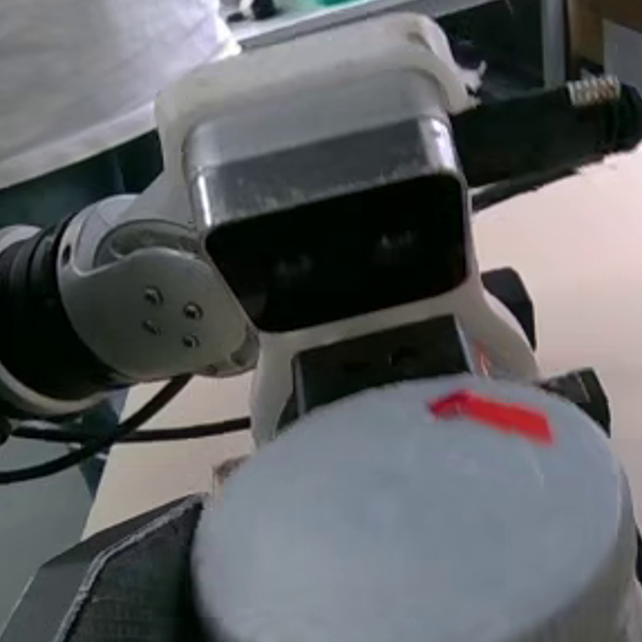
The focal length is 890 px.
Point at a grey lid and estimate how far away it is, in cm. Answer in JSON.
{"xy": [406, 567], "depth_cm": 8.8}
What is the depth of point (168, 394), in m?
0.325
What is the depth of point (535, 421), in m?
0.101
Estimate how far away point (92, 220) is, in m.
0.258
